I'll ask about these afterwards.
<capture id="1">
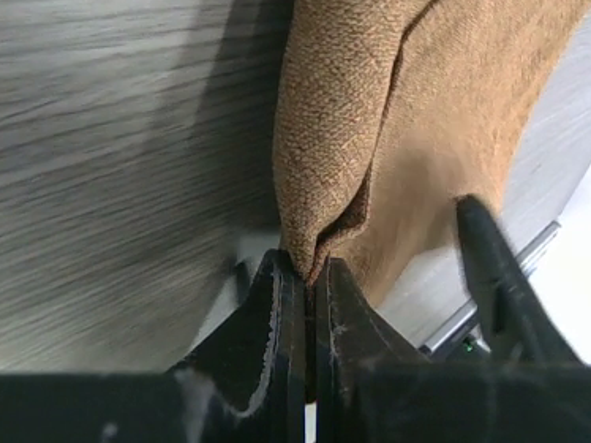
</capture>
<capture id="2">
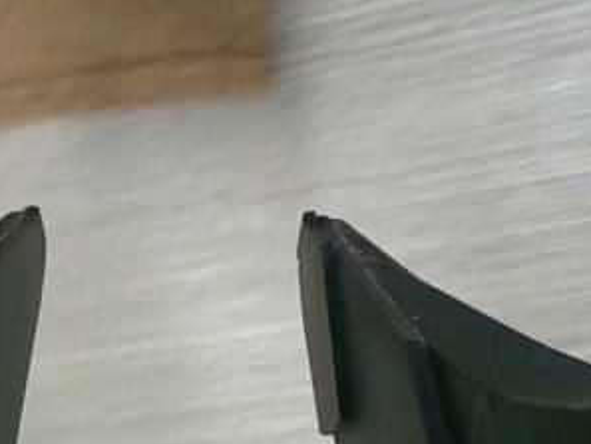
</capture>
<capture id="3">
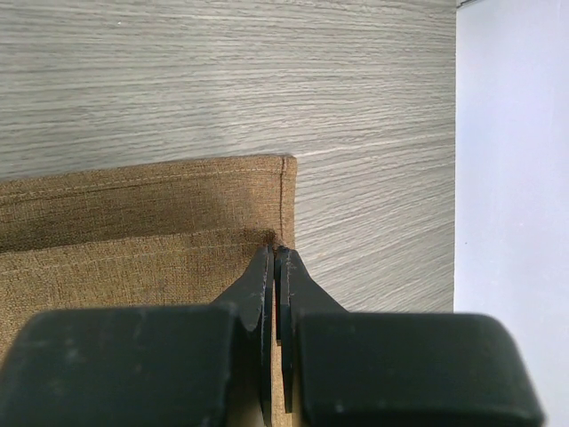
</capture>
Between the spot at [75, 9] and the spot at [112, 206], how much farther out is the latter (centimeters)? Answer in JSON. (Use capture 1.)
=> {"result_cm": 3.4}
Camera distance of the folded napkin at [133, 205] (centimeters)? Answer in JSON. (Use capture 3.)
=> {"result_cm": 15.4}
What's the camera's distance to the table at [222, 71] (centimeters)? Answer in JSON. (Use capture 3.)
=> {"result_cm": 18.3}
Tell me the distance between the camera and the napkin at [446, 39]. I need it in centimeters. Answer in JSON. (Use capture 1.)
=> {"result_cm": 17.9}
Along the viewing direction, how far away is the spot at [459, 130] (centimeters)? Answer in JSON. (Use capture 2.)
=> {"result_cm": 19.7}
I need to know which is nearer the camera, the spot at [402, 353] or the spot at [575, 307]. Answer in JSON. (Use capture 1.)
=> {"result": "spot at [402, 353]"}
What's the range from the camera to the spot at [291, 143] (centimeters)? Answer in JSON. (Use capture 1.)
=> {"result_cm": 13.5}
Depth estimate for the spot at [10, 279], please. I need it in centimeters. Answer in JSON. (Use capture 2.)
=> {"result_cm": 11.9}
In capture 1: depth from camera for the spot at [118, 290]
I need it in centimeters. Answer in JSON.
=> {"result_cm": 14.8}
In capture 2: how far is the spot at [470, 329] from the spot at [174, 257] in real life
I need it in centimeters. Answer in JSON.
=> {"result_cm": 13.1}
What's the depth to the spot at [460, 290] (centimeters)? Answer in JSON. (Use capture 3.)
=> {"result_cm": 36.3}
